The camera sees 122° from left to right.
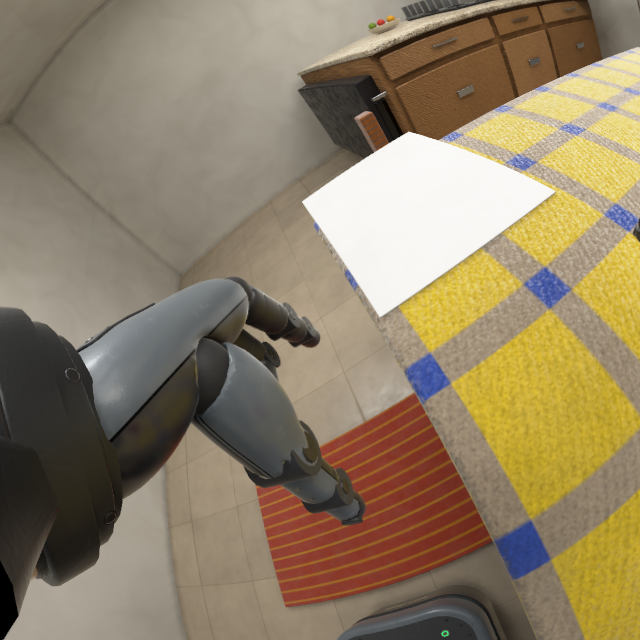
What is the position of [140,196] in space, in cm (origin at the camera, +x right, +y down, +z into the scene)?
(-175.6, -120.8, 240.9)

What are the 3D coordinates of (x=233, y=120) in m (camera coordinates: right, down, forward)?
(-0.785, -1.810, 2.236)

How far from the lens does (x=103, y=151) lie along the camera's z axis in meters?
1.980

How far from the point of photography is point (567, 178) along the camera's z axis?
28.4 cm

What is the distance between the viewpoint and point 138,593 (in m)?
0.828

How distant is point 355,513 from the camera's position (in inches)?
4.82

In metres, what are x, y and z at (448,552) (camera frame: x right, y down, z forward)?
(0.387, 0.700, 0.657)

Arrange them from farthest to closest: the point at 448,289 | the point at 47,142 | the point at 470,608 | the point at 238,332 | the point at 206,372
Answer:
1. the point at 47,142
2. the point at 470,608
3. the point at 448,289
4. the point at 238,332
5. the point at 206,372

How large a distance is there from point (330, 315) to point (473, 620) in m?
1.368

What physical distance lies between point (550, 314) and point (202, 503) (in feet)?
5.339

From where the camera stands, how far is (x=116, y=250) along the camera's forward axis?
7.525 ft

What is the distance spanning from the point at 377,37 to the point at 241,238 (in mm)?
2060

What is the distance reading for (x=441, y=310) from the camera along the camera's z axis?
0.305 meters

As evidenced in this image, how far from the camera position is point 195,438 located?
1.555 m

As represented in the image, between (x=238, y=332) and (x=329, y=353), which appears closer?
(x=238, y=332)

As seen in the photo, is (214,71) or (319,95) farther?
(214,71)

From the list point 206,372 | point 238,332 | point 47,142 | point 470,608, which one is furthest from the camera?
point 47,142

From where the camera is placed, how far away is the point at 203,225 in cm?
283.5

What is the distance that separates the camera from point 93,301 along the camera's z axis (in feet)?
5.803

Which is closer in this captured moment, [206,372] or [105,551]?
[206,372]

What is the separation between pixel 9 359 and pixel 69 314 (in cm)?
218.0

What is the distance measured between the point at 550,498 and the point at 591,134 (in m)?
0.545

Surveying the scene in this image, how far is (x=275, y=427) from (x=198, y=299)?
4.9 centimetres
